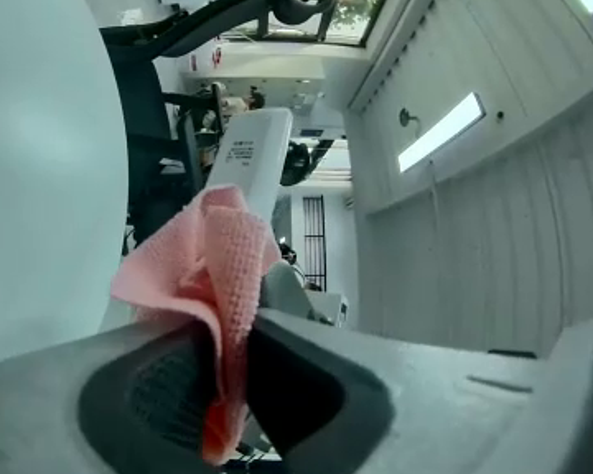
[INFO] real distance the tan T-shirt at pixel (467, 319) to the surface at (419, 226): No tan T-shirt in this image
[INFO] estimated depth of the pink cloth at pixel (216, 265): 9cm
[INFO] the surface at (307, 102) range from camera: 350cm
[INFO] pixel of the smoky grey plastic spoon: Not found
